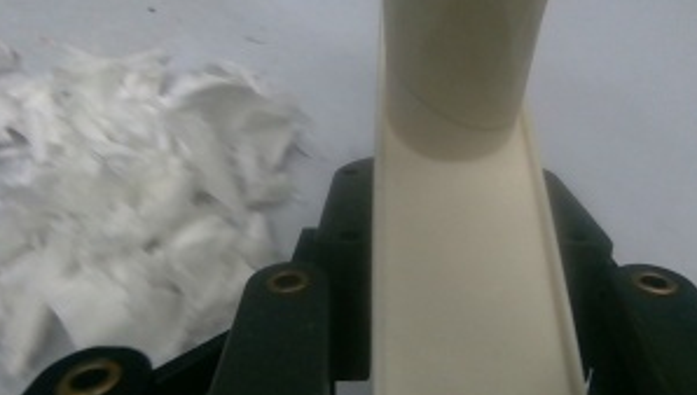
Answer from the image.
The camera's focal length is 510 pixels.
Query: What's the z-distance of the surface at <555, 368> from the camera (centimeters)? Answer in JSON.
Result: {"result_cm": 6.7}
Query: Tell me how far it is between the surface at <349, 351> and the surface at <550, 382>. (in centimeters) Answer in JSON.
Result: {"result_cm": 2.9}
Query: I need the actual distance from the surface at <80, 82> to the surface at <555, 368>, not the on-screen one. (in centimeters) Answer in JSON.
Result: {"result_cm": 19.7}
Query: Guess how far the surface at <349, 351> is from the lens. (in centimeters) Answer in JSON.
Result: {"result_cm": 7.7}
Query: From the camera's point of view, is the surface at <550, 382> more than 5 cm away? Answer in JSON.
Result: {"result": true}
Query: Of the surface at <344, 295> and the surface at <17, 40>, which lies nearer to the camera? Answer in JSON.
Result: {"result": "surface at <344, 295>"}
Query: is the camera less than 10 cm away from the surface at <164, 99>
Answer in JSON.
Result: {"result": false}
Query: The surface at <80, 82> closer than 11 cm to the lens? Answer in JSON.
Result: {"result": false}
